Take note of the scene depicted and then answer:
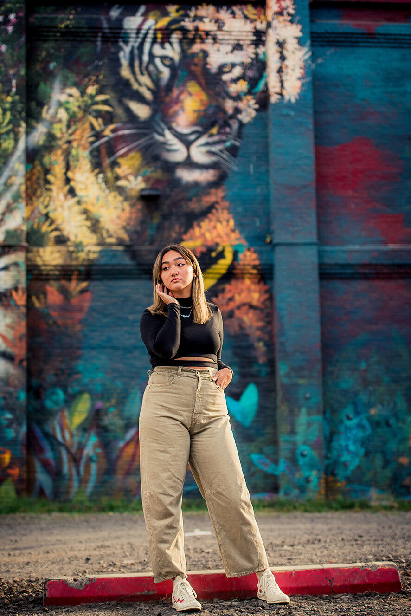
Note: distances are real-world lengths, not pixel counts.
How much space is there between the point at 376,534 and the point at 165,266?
4027 millimetres

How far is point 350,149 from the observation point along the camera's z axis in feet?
27.5

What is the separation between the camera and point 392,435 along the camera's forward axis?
7.95 metres

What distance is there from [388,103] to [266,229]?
2776 mm

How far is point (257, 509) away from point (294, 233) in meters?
3.80

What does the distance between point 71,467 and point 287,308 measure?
3675 millimetres

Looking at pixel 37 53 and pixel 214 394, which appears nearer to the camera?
pixel 214 394

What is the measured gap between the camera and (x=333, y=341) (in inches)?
318

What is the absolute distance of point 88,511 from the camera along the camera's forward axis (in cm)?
724

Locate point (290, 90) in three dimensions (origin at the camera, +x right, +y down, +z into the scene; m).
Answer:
(1.25, -3.18, 8.14)

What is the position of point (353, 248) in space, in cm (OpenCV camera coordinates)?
(216, -87, 812)

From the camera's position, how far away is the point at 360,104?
847cm

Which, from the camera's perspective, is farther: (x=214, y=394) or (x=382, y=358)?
(x=382, y=358)

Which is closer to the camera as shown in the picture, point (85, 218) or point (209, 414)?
point (209, 414)

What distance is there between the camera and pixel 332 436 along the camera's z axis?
786 centimetres

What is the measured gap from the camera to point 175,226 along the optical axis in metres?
8.02

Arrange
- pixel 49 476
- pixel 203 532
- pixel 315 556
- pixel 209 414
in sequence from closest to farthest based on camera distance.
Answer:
pixel 209 414 < pixel 315 556 < pixel 203 532 < pixel 49 476

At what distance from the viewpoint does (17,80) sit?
7808mm

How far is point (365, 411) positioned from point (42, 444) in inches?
179

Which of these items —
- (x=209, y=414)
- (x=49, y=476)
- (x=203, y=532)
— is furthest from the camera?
(x=49, y=476)

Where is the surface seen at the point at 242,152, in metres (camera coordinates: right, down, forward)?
(0.54, -2.29, 8.21)

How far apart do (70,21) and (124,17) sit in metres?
0.78

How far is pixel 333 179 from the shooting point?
27.4 feet
